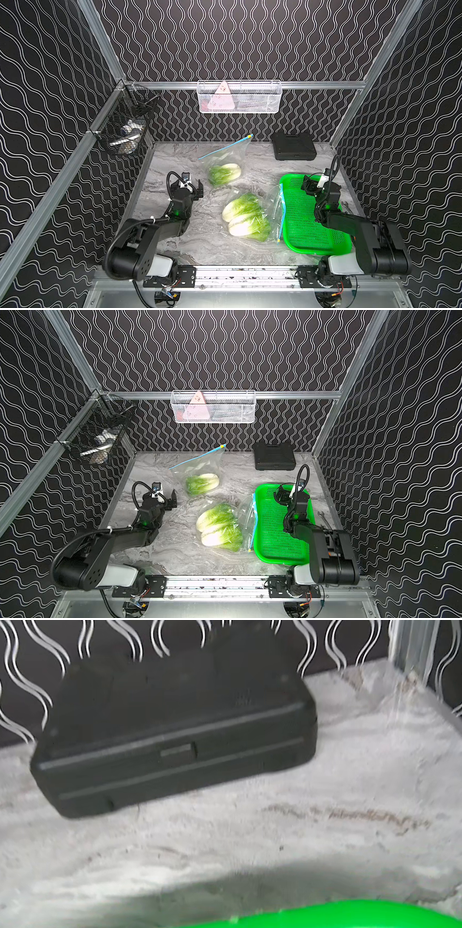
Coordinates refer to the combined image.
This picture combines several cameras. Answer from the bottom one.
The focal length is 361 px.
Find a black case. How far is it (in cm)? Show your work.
Pixel: (174, 730)
Edges: (34, 751), (306, 684)
Size in the image = √((306 - 34)² + (751 - 684)²) = 280 px
True size ≈ 22.8 cm
Distance from the camera = focal length × true size / size in the image = 361 × 22.8 / 280 = 29.4 cm
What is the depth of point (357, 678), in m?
0.427
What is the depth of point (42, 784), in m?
0.287
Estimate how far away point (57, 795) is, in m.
0.294
